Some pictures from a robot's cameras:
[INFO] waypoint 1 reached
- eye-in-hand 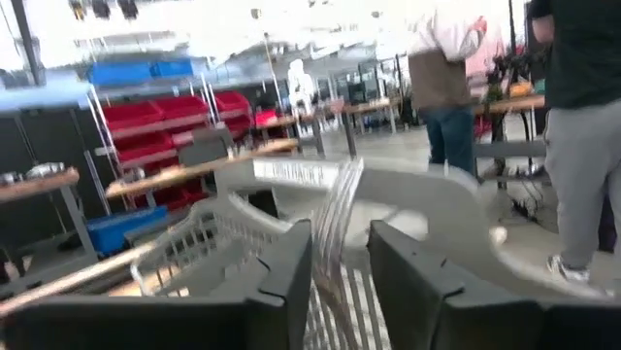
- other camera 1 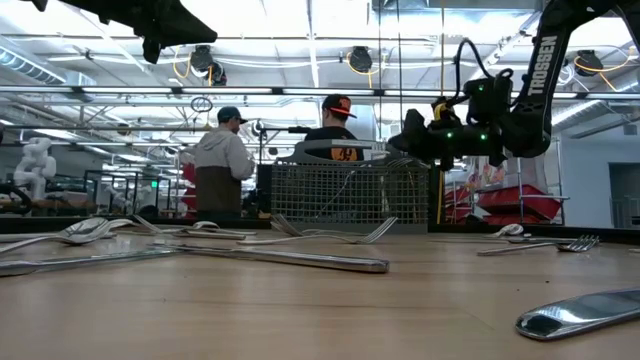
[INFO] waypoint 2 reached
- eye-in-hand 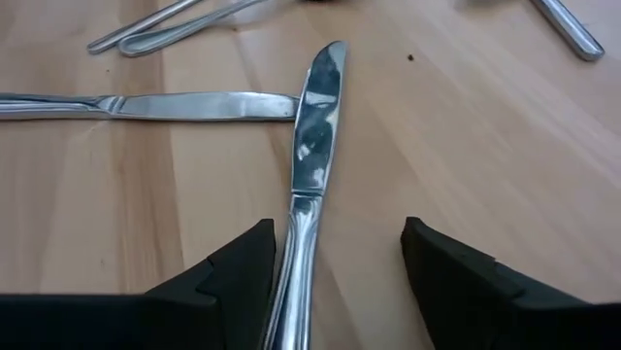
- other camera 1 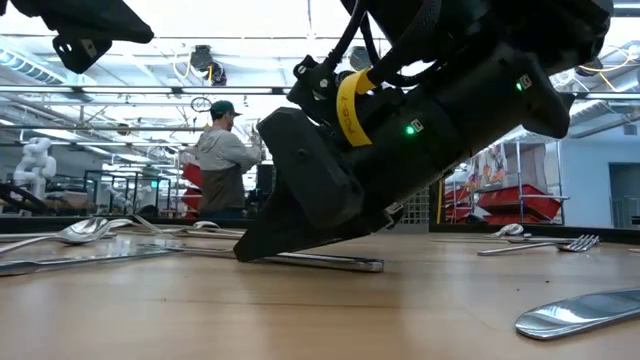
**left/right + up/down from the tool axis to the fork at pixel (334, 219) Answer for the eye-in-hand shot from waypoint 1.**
0.1 inches to the left and 0.0 inches up

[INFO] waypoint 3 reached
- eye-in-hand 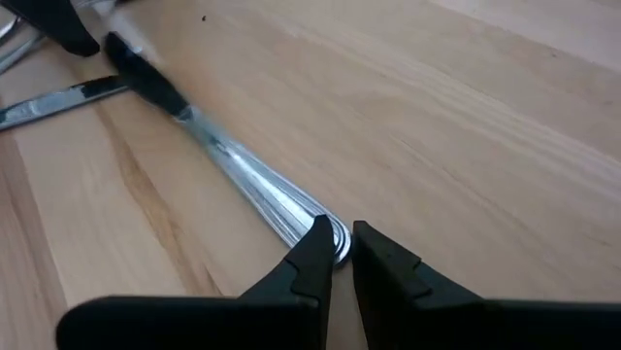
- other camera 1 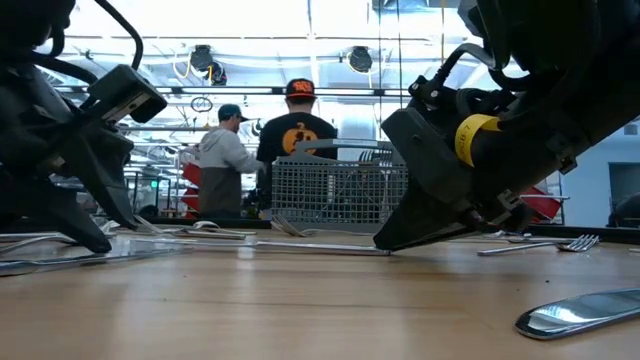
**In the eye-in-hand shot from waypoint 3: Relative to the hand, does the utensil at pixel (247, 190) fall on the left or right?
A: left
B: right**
A: left

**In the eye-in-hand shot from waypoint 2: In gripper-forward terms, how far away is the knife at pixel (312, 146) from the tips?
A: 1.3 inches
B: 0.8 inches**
B: 0.8 inches

